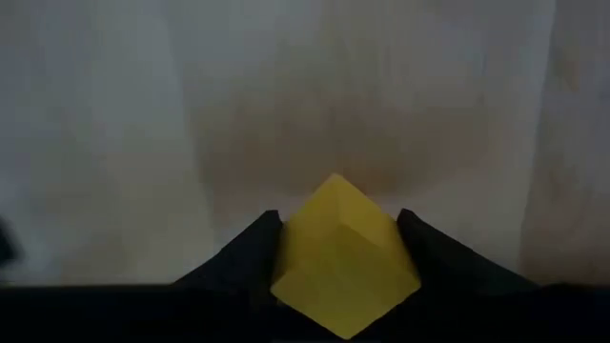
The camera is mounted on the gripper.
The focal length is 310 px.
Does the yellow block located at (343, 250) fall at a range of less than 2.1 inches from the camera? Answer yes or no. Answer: no
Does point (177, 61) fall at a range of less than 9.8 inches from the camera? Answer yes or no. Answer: yes
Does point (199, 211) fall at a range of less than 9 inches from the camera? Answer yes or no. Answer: yes
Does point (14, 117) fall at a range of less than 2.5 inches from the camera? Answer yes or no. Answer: no
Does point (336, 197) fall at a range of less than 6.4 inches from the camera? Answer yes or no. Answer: yes
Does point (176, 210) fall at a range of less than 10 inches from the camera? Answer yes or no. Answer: yes
